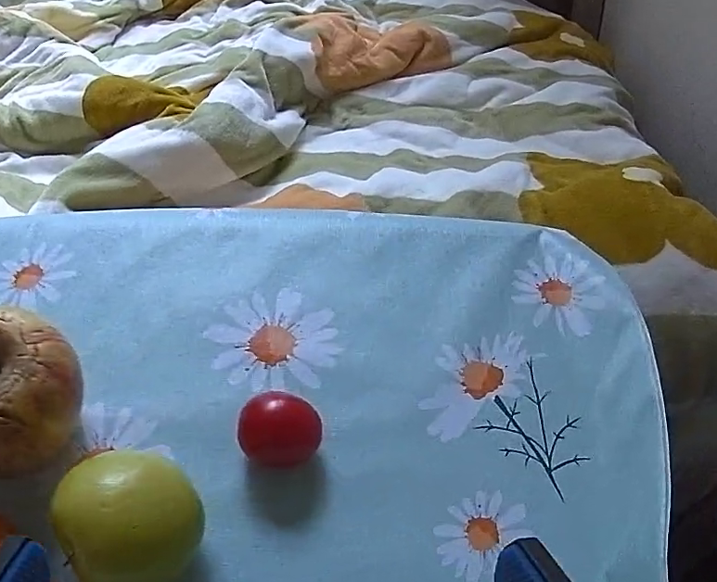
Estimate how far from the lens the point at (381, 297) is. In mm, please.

around 283 millimeters

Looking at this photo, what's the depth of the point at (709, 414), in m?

around 0.499 meters

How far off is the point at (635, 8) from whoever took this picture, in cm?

around 95.2 centimeters

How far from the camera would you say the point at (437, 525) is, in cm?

around 21.1 centimeters

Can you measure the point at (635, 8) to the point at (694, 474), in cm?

around 89.9 centimeters

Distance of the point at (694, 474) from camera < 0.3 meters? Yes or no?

no

